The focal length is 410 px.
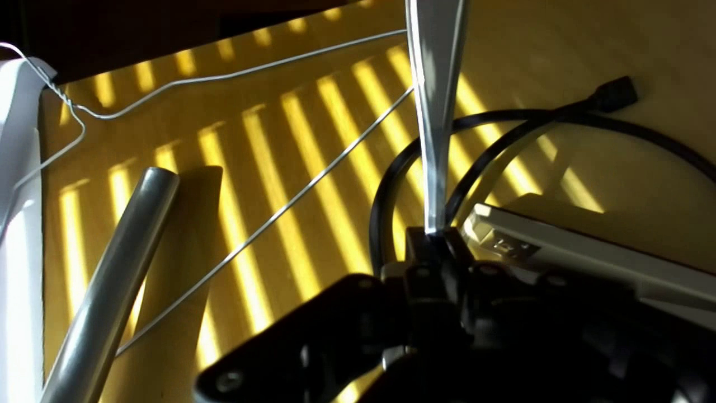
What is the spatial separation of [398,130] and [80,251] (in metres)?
0.198

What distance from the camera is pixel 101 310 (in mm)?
185

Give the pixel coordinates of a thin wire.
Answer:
[279, 211]

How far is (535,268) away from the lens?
20.7cm

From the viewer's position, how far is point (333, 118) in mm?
271

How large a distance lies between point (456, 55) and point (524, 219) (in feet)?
0.316

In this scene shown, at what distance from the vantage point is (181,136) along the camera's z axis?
0.863 ft

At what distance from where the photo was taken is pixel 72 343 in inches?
6.93

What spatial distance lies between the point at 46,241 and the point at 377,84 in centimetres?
22.1

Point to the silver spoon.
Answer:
[438,106]

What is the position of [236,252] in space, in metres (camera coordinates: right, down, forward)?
(-0.069, 0.027, 0.227)

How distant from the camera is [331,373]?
105 millimetres

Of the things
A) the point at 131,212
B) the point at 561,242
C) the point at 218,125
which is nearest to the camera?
the point at 561,242

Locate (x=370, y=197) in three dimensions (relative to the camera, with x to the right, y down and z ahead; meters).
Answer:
(0.006, -0.004, 0.245)

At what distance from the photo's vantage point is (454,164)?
0.257 m

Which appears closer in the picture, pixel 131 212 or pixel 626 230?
pixel 131 212

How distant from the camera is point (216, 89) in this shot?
281 mm

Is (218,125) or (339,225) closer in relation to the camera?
(339,225)

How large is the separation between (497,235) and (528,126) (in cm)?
8.9

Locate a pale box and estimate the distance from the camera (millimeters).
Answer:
(593, 252), 192 millimeters

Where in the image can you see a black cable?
(383,196)
